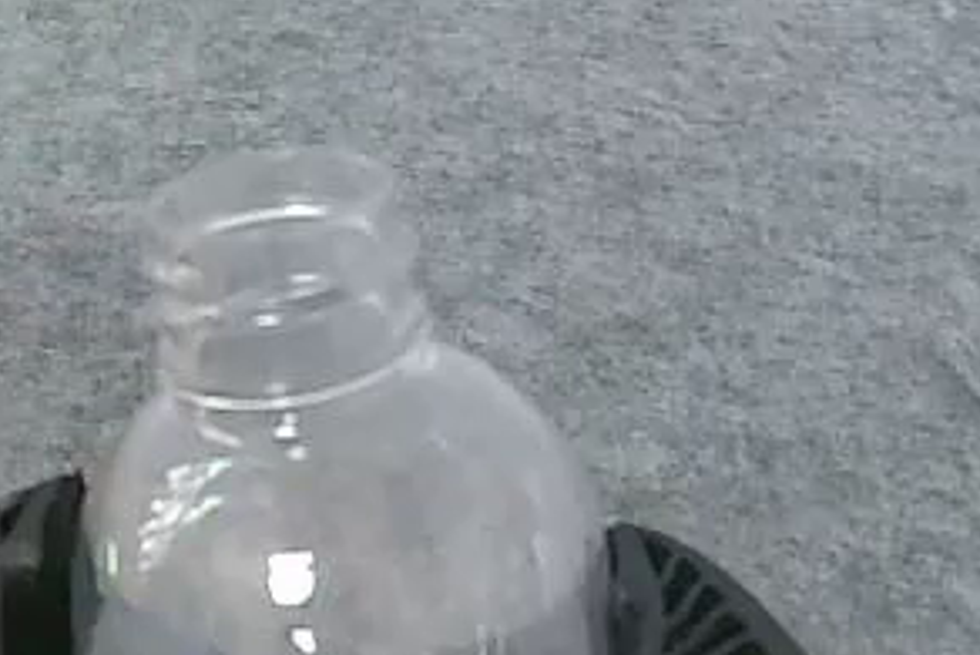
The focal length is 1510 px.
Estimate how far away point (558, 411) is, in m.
0.310
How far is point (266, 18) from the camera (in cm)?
40.3
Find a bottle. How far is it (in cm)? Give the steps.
Pixel: (350, 636)
Endpoints: (95, 594), (602, 594)
Span in the image = 602 - 95 = 507 px
Real span ≈ 4.1 cm
Depth = focal length × real span / span in the image = 1510 × 4.1 / 507 = 12.2 cm
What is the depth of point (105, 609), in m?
0.122
